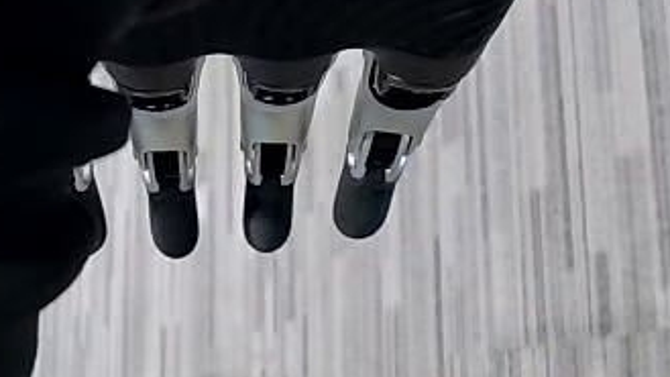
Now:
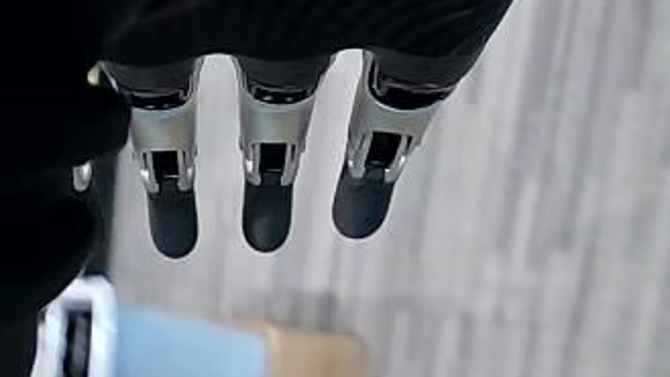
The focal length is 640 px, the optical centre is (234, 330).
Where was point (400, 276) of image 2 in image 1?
[204, 361]
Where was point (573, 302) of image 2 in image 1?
[302, 356]
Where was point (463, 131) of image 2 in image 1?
[227, 248]
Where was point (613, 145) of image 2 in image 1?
[306, 248]
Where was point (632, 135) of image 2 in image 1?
[313, 240]
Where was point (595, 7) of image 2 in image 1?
hidden
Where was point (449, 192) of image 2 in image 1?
[225, 292]
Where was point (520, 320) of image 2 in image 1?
[276, 376]
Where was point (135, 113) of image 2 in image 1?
on the gripper
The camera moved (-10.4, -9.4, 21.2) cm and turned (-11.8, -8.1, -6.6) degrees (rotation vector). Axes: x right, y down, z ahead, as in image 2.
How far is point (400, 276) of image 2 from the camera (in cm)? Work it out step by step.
In image 1: (204, 361)
Lens distortion: small
Corrected for the turn = (204, 361) rotated by (11.8, 8.1, 6.6) degrees = (299, 230)
Parallax in x = 299 - 400 = -101 px
Pixels from centre = 299 - 234 = 65 px
Depth = (focal length * move right - pixels from centre * move ahead) / parallax = (640 * (-10.4) - 65 * 21.2) / (-101) = (-6656 - 1378) / (-101) = -8034 / (-101) = 79.5 cm
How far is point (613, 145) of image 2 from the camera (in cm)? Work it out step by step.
In image 1: (306, 248)
Lens distortion: small
Corrected for the turn = (306, 248) rotated by (11.8, 8.1, 6.6) degrees = (424, 119)
Parallax in x = 424 - 613 = -189 px
Pixels from centre = 424 - 234 = 190 px
Depth = (focal length * move right - pixels from centre * move ahead) / parallax = (640 * (-10.4) - 190 * 21.2) / (-189) = (-6656 - 4028) / (-189) = -10684 / (-189) = 56.5 cm
